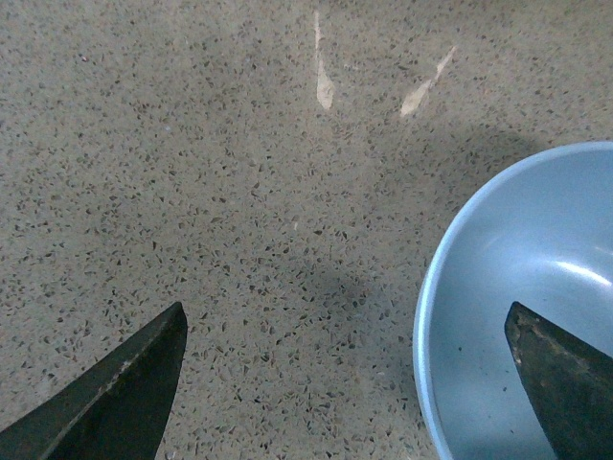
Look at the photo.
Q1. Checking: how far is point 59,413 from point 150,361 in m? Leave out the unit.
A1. 0.019

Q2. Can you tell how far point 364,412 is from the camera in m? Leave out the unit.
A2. 0.145

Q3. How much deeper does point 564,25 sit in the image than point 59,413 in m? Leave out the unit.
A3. 0.146

